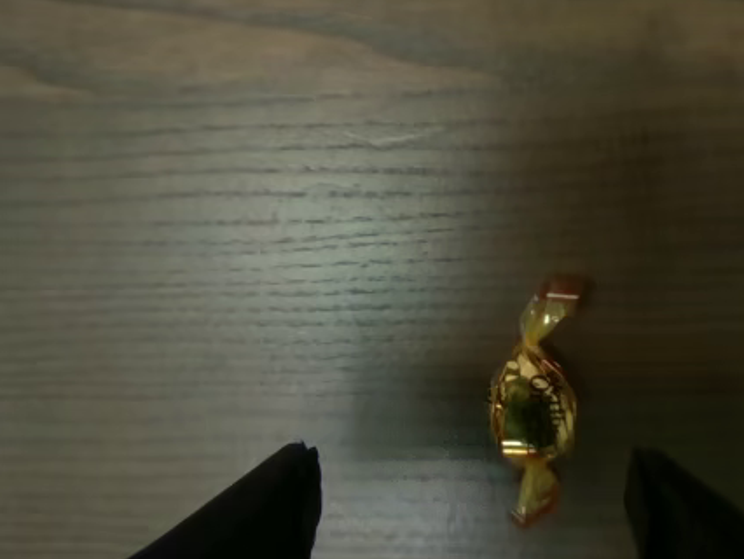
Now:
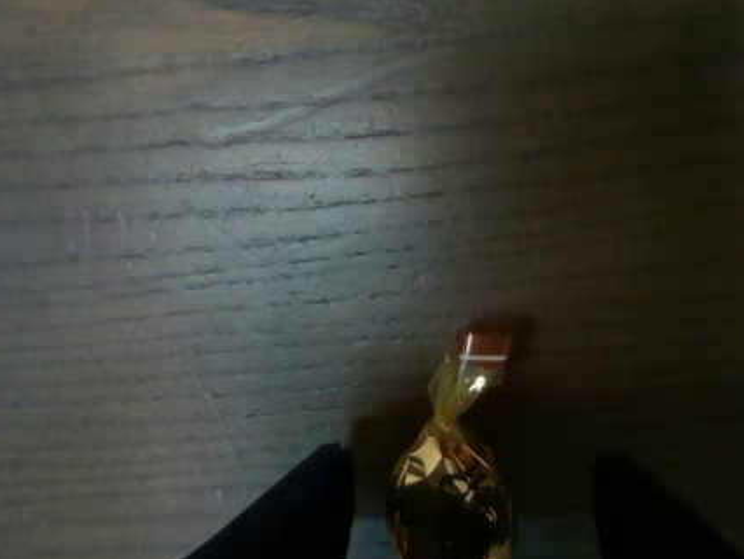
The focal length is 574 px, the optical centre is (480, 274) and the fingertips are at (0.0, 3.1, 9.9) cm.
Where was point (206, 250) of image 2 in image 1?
[367, 219]
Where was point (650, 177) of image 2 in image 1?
[678, 185]
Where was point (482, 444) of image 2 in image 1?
[554, 361]
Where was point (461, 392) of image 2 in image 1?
[544, 322]
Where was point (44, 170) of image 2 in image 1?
[262, 159]
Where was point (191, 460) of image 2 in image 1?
[338, 371]
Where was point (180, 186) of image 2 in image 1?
[354, 174]
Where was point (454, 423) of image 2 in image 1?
[537, 345]
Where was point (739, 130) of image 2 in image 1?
[738, 157]
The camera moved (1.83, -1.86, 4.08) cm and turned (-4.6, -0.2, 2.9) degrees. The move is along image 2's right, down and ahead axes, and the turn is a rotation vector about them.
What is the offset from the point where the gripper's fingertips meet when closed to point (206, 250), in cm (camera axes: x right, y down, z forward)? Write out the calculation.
Same point in image 1: (367, 219)
Lens distortion: small
Corrected for the turn = (367, 219) rotated by (4.6, 0.2, -2.9) degrees = (364, 178)
Disparity in x = 364 - 206 = 158 px
Pixels from centre = 364 - 480 = -116 px
Depth = (focal length × move right - pixels from centre × move ahead) / disparity = (574 × 1.83 - (-116) × 4.08) / 158 = (1050.42 - (-473.28)) / 158 = 1523.7 / 158 = 9.6 cm
Right of the camera = (x - centre x) × depth / focal length = (206 - 480) × 9.6 / 574 = -4.6 cm
Down from the camera = (y - centre y) × depth / focal length = (250 - 274) × 9.6 / 574 = -0.4 cm
Offset = (right, down, depth) - fingertips = (-4.6, -0.4, 9.6) - (0.0, 3.1, 9.9) = (-4.6, -3.5, -0.3) cm
Between the fingers? no
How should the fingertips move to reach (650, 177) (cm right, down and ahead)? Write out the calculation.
Same point in image 1: (678, 185)
Lens distortion: small
Corrected for the turn = (678, 185) rotated by (4.6, 0.2, -2.9) degrees = (678, 127)
Disparity in y = 127 - 177 = -50 px
Pixels from centre = 127 - 274 = -147 px
Depth = (focal length × move down - pixels from centre × move ahead) / disparity = (574 × (-1.86) - (-147) × 4.08) / (-50) = (-1067.64 - (-599.76)) / (-50) = -467.88 / (-50) = 9.4 cm
Right of the camera = (x - centre x) × depth / focal length = (650 - 480) × 9.4 / 574 = 2.8 cm
Down from the camera = (y - centre y) × depth / focal length = (177 - 274) × 9.4 / 574 = -1.6 cm
Offset = (right, down, depth) - fingertips = (2.8, -1.6, 9.4) - (0.0, 3.1, 9.9) = (2.8, -4.7, -0.5) cm
Between the fingers? no
